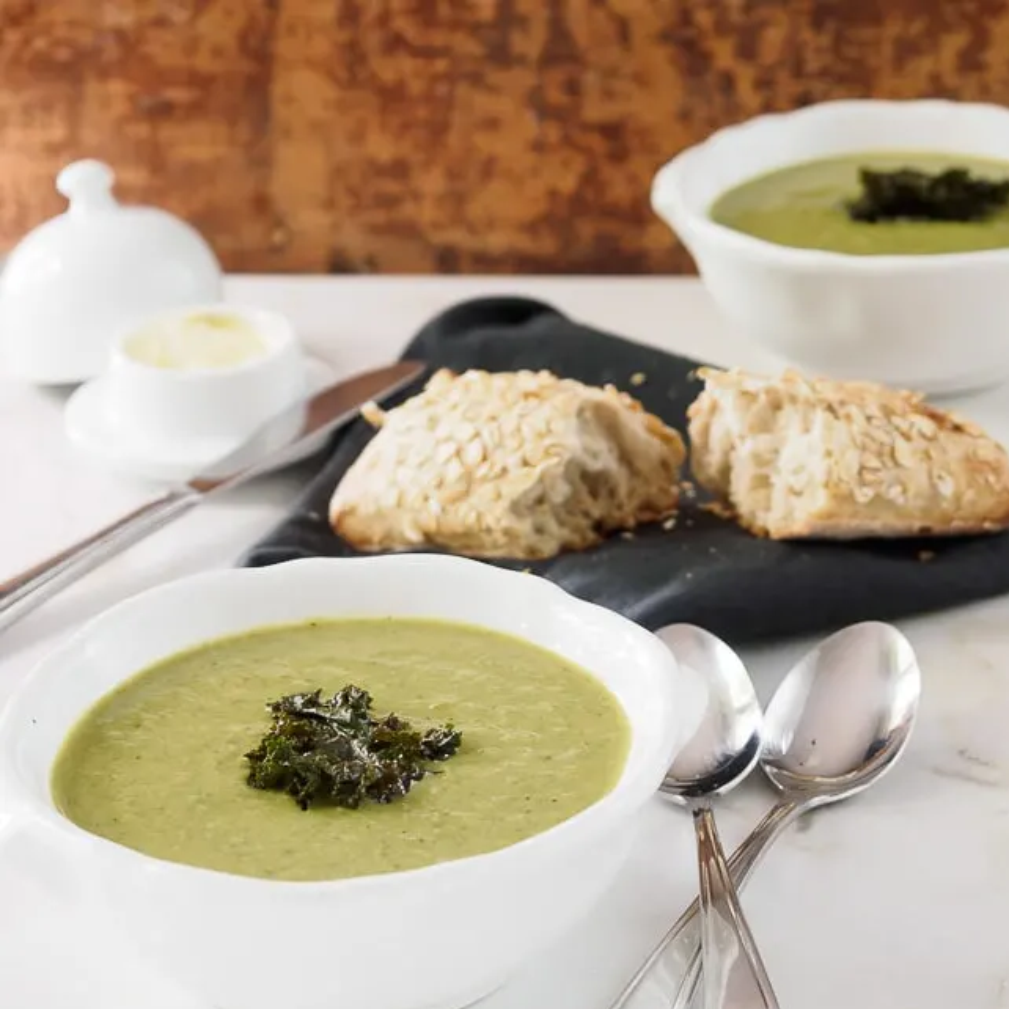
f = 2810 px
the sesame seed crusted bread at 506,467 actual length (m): 0.09
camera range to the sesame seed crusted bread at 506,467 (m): 0.72
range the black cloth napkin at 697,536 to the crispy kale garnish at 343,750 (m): 0.18
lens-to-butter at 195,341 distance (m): 0.81
